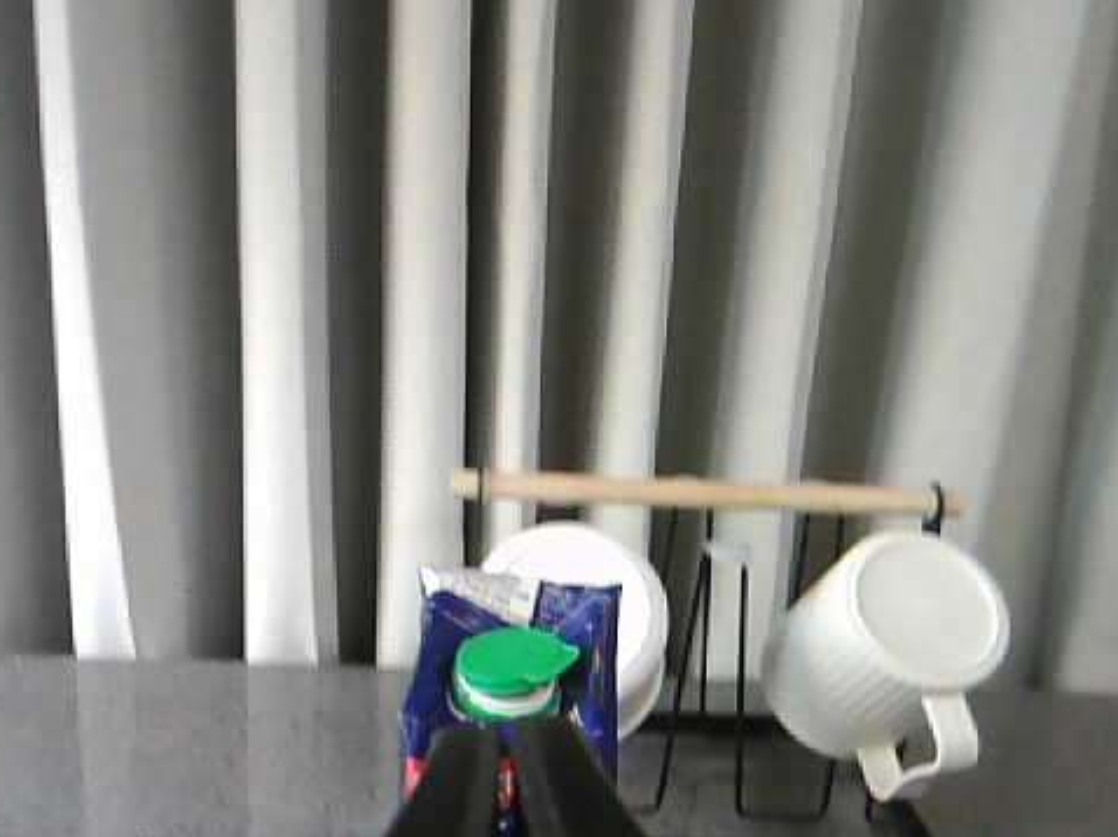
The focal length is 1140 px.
Input: is the cup near <873, 655> thinner than 30 cm across
Output: Yes
